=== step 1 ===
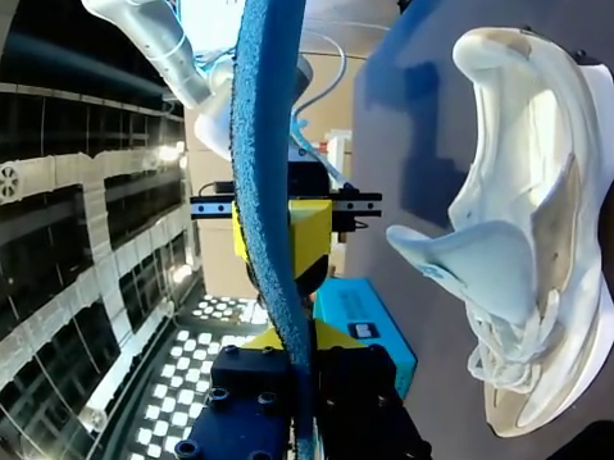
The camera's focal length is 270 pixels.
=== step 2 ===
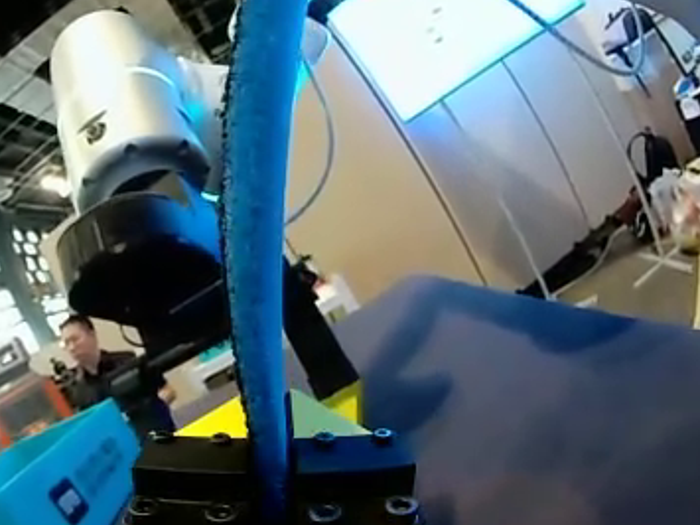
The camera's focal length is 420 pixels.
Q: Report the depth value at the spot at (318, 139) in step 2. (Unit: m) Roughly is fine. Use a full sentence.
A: The distance from the camera to the spot at (318, 139) in step 2 is 2.1 m.
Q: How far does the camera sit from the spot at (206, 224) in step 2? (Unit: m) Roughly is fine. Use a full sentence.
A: The depth of the spot at (206, 224) in step 2 is 0.2 m.
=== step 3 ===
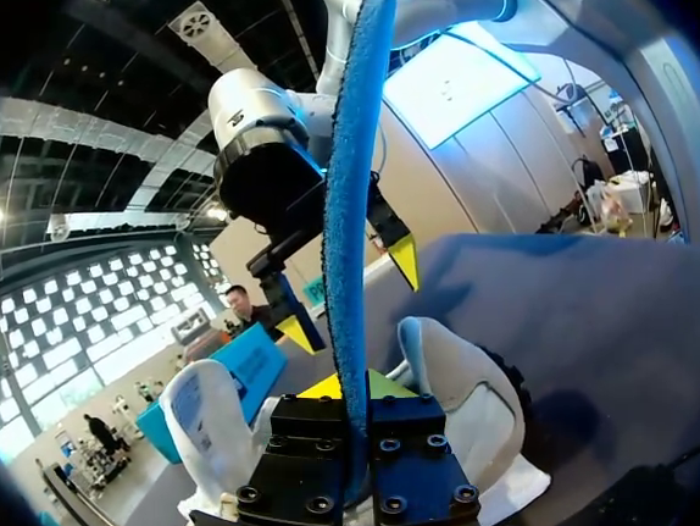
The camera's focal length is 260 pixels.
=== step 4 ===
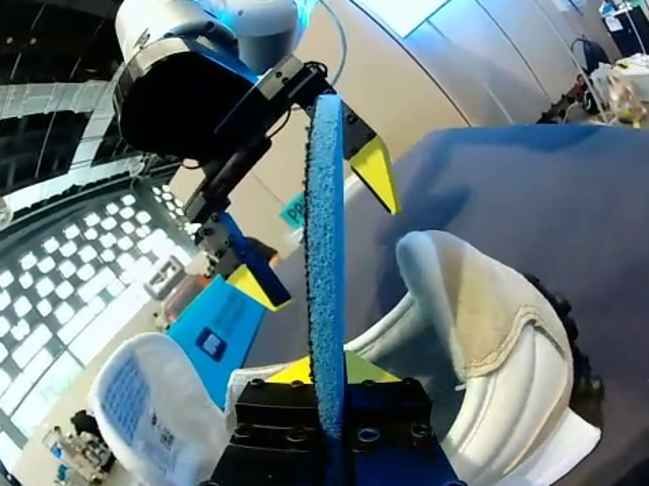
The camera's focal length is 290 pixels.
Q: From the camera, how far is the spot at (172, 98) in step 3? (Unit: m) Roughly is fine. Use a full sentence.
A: From the lens, the spot at (172, 98) in step 3 is about 3.2 m away.
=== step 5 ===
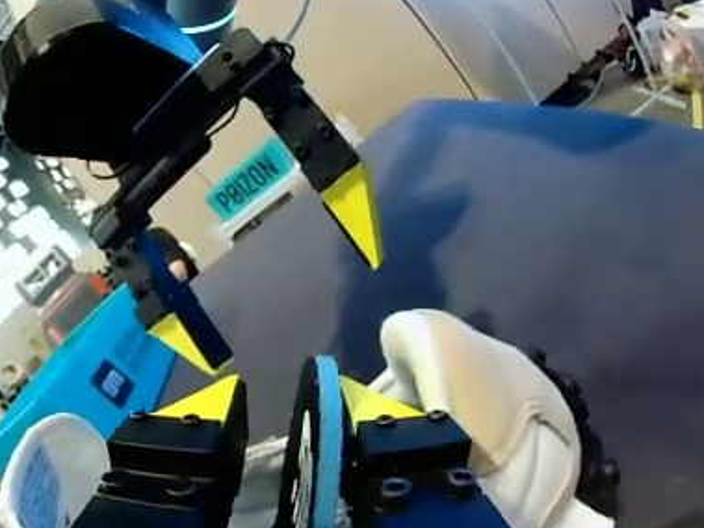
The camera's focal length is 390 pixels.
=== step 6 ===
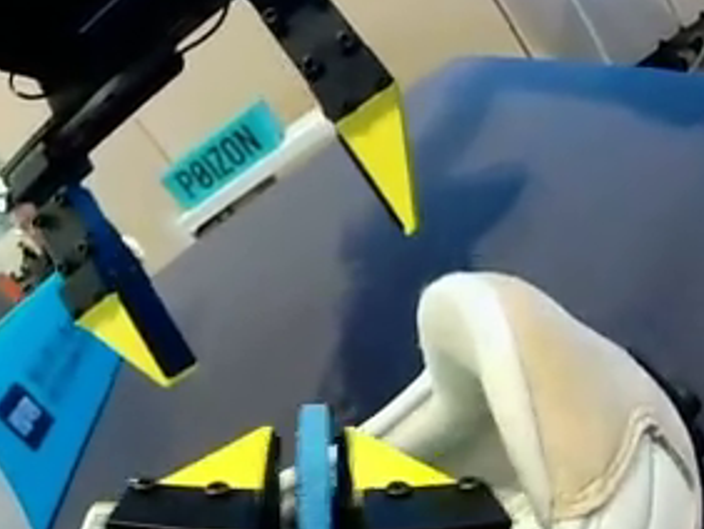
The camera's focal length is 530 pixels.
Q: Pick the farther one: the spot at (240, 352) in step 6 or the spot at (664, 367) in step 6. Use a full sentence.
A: Comparing the spot at (240, 352) in step 6 with the spot at (664, 367) in step 6, the object at greater depth is the spot at (240, 352) in step 6.
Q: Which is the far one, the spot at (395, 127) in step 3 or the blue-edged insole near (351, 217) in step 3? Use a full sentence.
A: Of the spot at (395, 127) in step 3 and the blue-edged insole near (351, 217) in step 3, the camera is farther from the spot at (395, 127) in step 3.
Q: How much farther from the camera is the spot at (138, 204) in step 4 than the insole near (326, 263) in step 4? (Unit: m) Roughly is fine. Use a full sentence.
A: The offset in depth of the spot at (138, 204) in step 4 relative to the insole near (326, 263) in step 4 is 5.9 m.
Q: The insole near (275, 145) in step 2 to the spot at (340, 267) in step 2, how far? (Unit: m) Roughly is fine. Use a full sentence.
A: A string stretched from the insole near (275, 145) in step 2 to the spot at (340, 267) in step 2 would measure 2.1 m.
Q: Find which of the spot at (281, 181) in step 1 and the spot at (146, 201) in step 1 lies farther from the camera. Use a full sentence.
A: Looking at the spot at (281, 181) in step 1 and the spot at (146, 201) in step 1, the one further back is the spot at (146, 201) in step 1.
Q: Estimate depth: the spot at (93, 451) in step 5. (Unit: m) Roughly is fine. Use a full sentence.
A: The distance between the lens and the spot at (93, 451) in step 5 is 0.1 m.
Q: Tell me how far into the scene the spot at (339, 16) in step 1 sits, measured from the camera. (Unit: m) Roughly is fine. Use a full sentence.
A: The range from the camera to the spot at (339, 16) in step 1 is 1.7 m.
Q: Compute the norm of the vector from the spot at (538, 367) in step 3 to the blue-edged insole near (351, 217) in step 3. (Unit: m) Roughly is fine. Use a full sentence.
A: The blue-edged insole near (351, 217) in step 3 lies at a distance from the spot at (538, 367) in step 3 of about 0.2 m.
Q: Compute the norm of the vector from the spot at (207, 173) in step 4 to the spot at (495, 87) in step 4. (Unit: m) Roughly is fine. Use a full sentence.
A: Measured point to point, the spot at (207, 173) in step 4 and the spot at (495, 87) in step 4 are 2.3 m apart.
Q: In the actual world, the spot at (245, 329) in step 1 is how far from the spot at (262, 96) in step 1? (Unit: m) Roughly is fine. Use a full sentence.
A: The distance from the spot at (245, 329) in step 1 to the spot at (262, 96) in step 1 is 7.1 m.
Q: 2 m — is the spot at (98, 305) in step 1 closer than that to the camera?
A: No
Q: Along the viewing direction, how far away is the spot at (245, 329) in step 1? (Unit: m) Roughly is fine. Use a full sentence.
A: The spot at (245, 329) in step 1 appears at a camera distance of 6.5 m.
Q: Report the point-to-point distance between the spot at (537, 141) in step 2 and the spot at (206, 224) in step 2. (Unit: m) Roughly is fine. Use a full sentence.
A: The spot at (206, 224) in step 2 lies at a distance from the spot at (537, 141) in step 2 of about 2.4 m.
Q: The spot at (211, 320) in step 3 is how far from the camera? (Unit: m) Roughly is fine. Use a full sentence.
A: The distance between the lens and the spot at (211, 320) in step 3 is 3.4 m.
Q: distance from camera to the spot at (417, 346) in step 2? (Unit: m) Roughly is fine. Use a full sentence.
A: The depth of the spot at (417, 346) in step 2 is 0.6 m.
